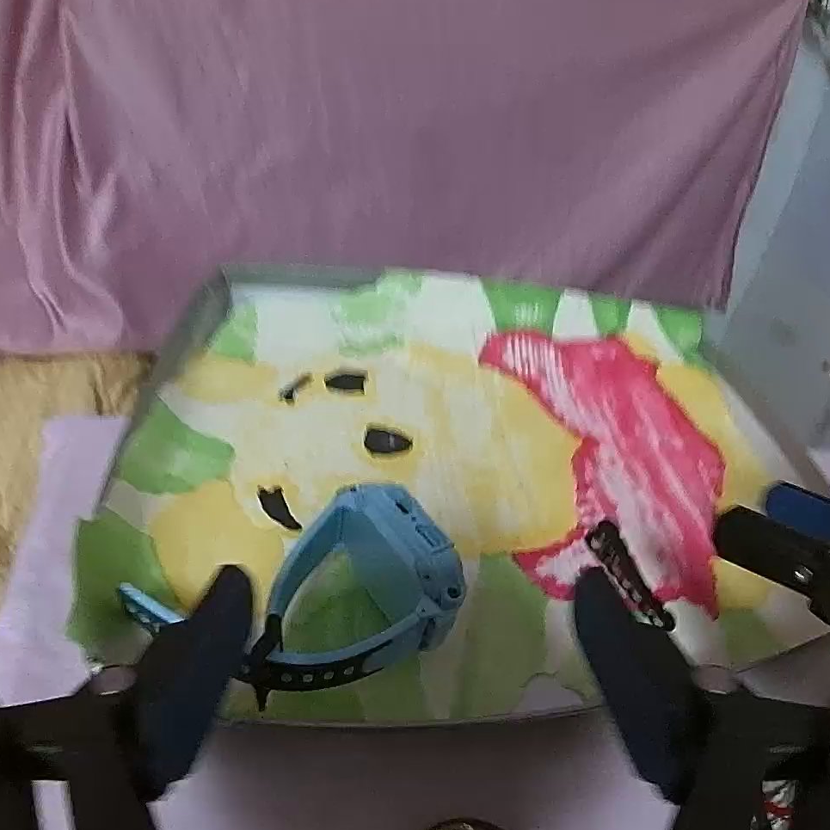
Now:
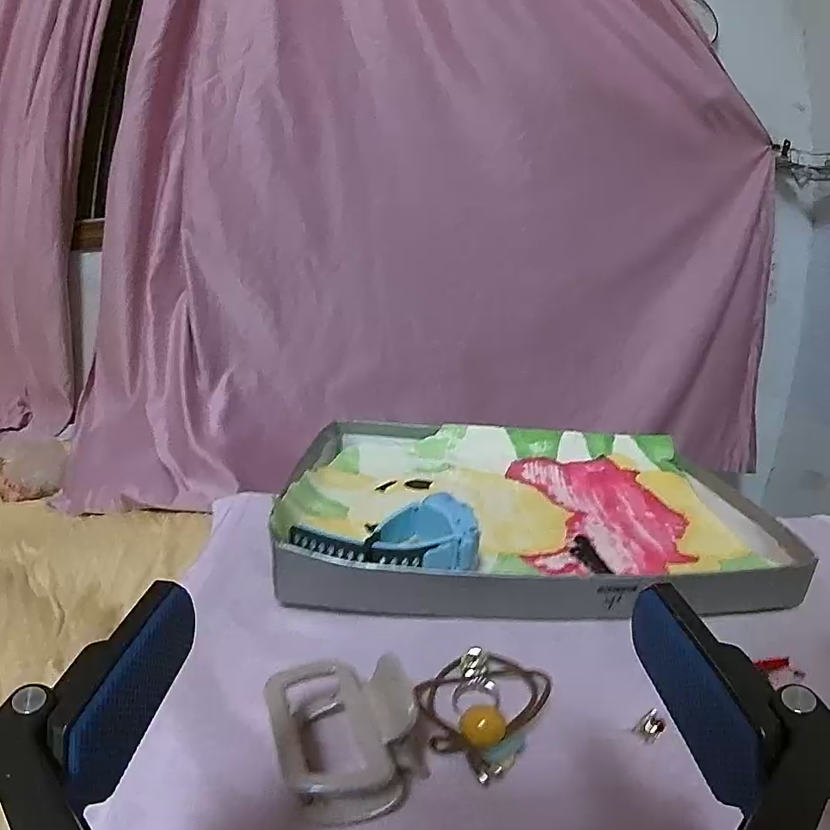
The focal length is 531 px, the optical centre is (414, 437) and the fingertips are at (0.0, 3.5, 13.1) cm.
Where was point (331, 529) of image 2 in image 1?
[204, 520]
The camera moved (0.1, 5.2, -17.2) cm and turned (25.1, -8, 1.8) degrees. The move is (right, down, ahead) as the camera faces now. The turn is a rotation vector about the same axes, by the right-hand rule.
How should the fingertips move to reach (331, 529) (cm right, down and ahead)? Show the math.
Match in image 1: (204, 520)
Lens distortion: small
Without the rotation = (204, 520) rotated by (-25.1, 8, -1.8) degrees = (263, 790)
Shift in y = 790 − 529 = 261 px
Pixels from centre = 790 − 437 = 353 px
Depth = (focal length × move down − pixels from centre × move ahead) ÷ shift = (531 × 5.2 − 353 × (-17.2)) ÷ 261 = (2761.2 − (-6071.6)) ÷ 261 = 8832.8 ÷ 261 = 33.8 cm
Right of the camera ≈ -5.4 cm
Down from the camera ≈ 6.0 cm
Offset = (right, down, depth) − fingertips = (-5.4, 6.0, 33.8) − (0.0, 3.5, 13.1) = (-5.4, 2.5, 20.7) cm
Between the fingers? no
